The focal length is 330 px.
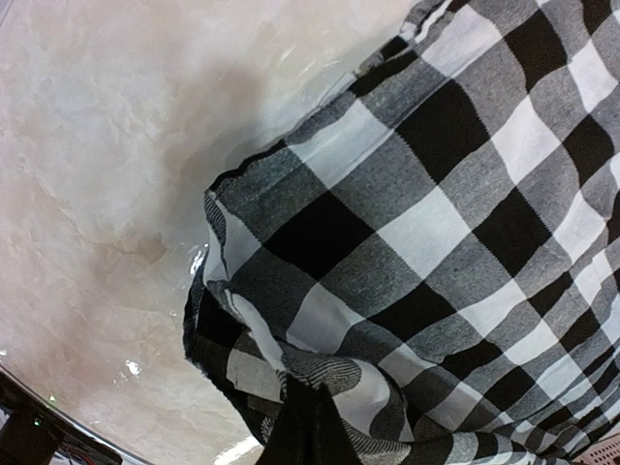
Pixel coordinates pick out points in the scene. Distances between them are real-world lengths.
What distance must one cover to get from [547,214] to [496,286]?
0.181 ft

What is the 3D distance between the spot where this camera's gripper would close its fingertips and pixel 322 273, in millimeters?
88

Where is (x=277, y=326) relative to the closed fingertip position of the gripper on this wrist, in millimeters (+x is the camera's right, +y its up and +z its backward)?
(-17, -3, -86)

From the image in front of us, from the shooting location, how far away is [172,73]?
14.4cm

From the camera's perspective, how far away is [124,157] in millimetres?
157

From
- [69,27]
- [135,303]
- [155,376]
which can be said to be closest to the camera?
[69,27]

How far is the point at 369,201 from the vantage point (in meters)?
0.161

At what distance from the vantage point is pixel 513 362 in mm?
212

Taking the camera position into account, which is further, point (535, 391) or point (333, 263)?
point (535, 391)

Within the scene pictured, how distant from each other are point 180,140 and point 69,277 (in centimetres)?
12.4

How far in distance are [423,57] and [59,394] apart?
1.254 ft

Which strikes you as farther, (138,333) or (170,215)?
(138,333)

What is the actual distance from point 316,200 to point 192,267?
82mm

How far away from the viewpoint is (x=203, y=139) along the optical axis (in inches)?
6.17

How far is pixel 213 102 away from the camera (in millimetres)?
151

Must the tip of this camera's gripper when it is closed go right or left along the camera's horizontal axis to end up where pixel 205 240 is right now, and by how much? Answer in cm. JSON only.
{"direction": "left", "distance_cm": 5.6}

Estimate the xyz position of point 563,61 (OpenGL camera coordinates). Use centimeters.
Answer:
(15.4, 10.0, -13.9)

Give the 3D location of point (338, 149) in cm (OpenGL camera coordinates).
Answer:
(1.5, 3.7, -15.4)

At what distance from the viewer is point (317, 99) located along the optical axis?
15.3 cm

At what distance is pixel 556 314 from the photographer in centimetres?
19.7

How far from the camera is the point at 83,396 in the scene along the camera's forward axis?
0.721 feet

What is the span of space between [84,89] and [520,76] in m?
0.238

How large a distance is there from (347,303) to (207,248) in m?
0.084

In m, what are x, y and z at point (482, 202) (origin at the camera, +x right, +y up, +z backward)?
(0.097, 0.014, -0.164)

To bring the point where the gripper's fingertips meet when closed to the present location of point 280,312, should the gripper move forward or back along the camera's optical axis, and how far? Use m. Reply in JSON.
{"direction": "forward", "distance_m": 0.085}

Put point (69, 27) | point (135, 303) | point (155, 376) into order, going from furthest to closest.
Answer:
point (155, 376)
point (135, 303)
point (69, 27)
